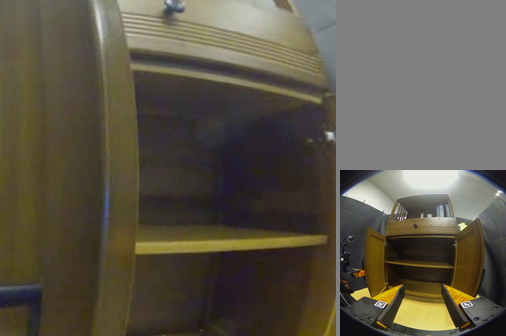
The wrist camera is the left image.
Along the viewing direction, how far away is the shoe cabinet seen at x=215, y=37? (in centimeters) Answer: Somewhere near 51.1 centimeters.
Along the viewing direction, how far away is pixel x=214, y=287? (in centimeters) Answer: Somewhere near 91.6 centimeters.
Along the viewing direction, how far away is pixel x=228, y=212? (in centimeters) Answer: Somewhere near 87.9 centimeters.
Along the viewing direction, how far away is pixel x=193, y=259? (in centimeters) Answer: Somewhere near 88.7 centimeters.
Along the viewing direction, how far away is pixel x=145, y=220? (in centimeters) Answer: Somewhere near 81.0 centimeters.
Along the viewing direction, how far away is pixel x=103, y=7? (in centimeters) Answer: Somewhere near 11.8 centimeters.
